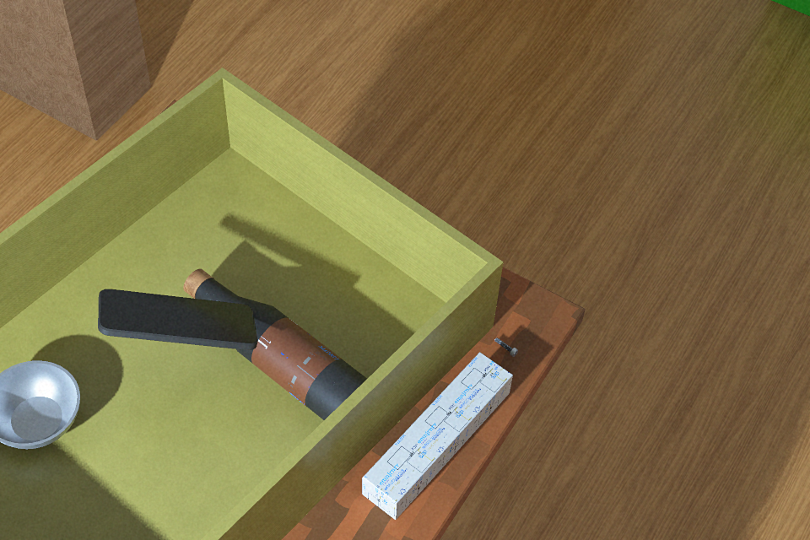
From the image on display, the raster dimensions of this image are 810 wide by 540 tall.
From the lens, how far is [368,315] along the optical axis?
4.645 ft

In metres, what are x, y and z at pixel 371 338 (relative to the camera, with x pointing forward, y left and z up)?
(1.399, 0.036, -0.073)

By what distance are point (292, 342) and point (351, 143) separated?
4.607 ft

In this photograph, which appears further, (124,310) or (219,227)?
(219,227)

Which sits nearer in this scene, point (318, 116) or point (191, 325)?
point (191, 325)

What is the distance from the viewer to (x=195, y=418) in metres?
1.337

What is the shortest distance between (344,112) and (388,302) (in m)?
1.362

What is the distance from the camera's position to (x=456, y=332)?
133.0 centimetres

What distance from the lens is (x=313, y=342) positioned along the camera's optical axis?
1328 millimetres

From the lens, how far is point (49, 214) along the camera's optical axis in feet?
4.419

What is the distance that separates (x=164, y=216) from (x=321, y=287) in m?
0.205

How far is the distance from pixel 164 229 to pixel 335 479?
1.218ft

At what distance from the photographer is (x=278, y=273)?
1.444 metres

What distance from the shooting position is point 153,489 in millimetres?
1289

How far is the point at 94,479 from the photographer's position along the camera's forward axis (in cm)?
129.3

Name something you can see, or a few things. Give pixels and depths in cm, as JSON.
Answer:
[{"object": "phone", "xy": [176, 320], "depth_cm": 128.4}, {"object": "bowl", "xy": [36, 403], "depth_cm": 133.6}]

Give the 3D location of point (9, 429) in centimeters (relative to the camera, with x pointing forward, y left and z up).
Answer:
(131.5, 39.7, -16.1)

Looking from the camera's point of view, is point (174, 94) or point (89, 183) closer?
point (89, 183)
